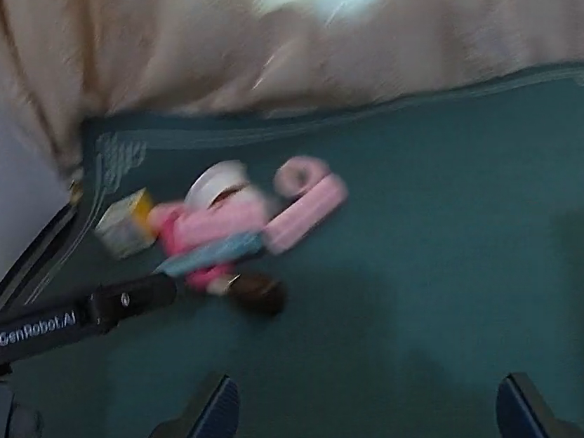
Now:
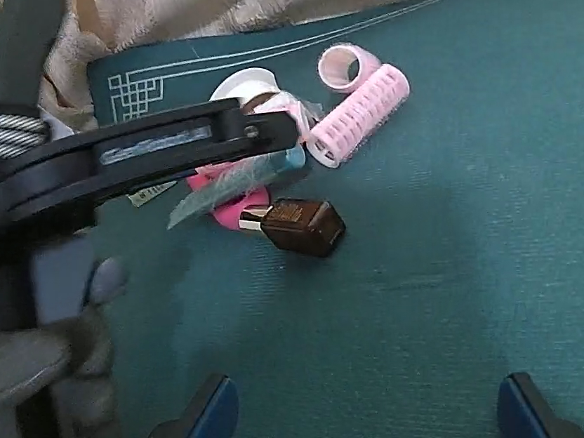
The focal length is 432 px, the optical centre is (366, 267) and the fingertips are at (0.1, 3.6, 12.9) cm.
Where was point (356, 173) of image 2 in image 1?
[300, 256]
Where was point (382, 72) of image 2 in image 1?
[327, 181]
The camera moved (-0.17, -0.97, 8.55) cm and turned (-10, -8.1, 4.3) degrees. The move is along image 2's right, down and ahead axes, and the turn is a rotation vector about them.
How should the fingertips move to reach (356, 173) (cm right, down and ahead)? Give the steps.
Same point in image 1: (300, 256)
Lens distortion: too large to triangulate
Estimated depth: about 22.8 cm
Right of the camera = (x - centre x) * depth / focal length = (356 - 366) * 22.8 / 432 = -0.5 cm
Down from the camera = (y - centre y) * depth / focal length = (173 - 267) * 22.8 / 432 = -5.0 cm
Offset = (right, down, depth) - fingertips = (-0.5, -5.0, 22.8) - (0.1, 3.6, 12.9) = (-0.6, -8.6, 9.9) cm
Would the fingertips close on that exact spot? no
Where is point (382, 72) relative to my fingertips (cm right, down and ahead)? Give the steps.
Same point in image 1: (327, 181)
Lens distortion: too large to triangulate
Estimated depth: about 23.6 cm
Right of the camera: about 1.0 cm
Down from the camera: about -11.5 cm
Offset = (right, down, depth) - fingertips = (1.0, -11.5, 23.6) - (0.1, 3.6, 12.9) = (0.9, -15.1, 10.7) cm
Would the fingertips close on that exact spot? no
